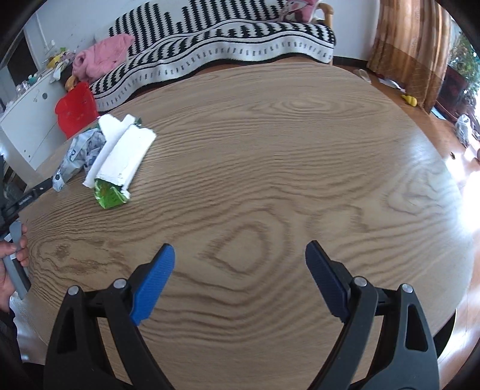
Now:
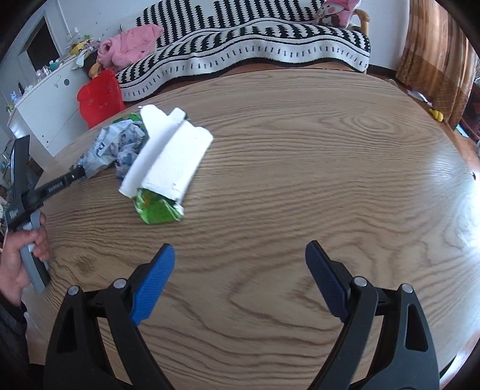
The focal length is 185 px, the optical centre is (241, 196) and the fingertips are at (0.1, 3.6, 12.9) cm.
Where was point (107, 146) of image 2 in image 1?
[78, 152]
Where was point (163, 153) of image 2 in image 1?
[112, 151]
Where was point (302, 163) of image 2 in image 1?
[224, 147]
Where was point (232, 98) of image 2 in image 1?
[179, 100]
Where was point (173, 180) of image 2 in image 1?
[119, 170]
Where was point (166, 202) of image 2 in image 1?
[115, 188]
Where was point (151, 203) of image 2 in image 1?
[106, 192]
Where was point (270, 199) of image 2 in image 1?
[192, 178]
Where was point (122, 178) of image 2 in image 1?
[86, 174]
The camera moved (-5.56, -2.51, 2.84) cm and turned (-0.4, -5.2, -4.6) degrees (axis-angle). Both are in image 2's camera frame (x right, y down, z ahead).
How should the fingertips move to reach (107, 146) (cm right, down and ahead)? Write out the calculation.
In image 1: (78, 152)
Lens distortion: too large to triangulate
Depth by eye ≈ 20.2 cm
Right of the camera ≈ -18.7 cm
Down from the camera ≈ -7.1 cm
Offset = (right, down, depth) − fingertips = (-18.7, -7.1, 20.2) − (0.1, 3.6, 12.9) = (-18.8, -10.7, 7.3) cm
Between the fingers? no
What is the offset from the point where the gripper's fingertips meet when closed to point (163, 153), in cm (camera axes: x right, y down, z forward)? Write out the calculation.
In image 1: (112, 151)
Lens distortion: too large to triangulate
Depth by eye ≈ 15.2 cm
Right of the camera ≈ -7.0 cm
Down from the camera ≈ -3.9 cm
Offset = (right, down, depth) − fingertips = (-7.0, -3.9, 15.2) − (0.1, 3.6, 12.9) = (-7.1, -7.5, 2.3) cm
Between the fingers? no
